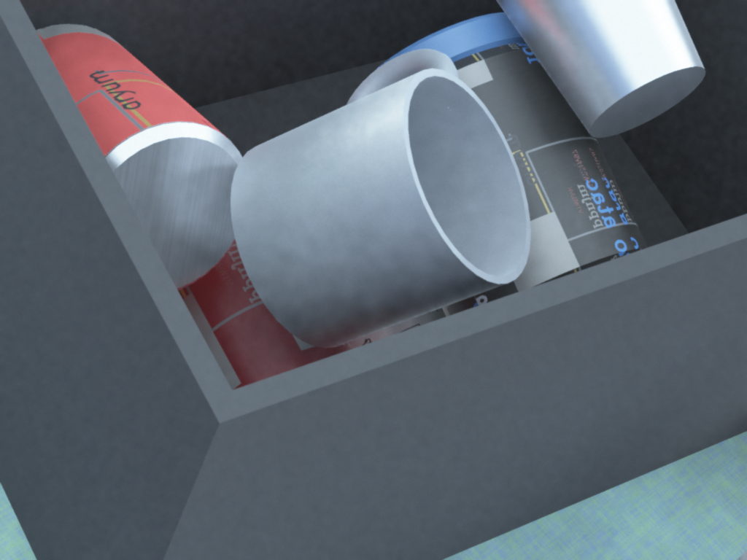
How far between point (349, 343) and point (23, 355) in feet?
0.482

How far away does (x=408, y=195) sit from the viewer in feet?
2.020

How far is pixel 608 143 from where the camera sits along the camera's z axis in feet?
2.976

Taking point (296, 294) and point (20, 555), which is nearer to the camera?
point (296, 294)

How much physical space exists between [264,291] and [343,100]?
0.790 feet

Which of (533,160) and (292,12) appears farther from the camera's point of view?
(292,12)

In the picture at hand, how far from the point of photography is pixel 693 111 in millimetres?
859

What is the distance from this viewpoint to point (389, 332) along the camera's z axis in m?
0.742

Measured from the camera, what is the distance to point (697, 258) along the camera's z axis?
0.588 m

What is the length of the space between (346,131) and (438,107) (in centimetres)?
5.6

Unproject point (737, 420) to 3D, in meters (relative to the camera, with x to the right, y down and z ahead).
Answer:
(0.166, 0.064, 0.804)

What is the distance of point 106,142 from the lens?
64.7 centimetres

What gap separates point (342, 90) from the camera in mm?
877

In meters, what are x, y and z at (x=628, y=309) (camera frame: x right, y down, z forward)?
(0.086, 0.010, 0.596)

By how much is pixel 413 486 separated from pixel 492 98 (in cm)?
16.6

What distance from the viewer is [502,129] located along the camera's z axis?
705mm

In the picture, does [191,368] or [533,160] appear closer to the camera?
[191,368]
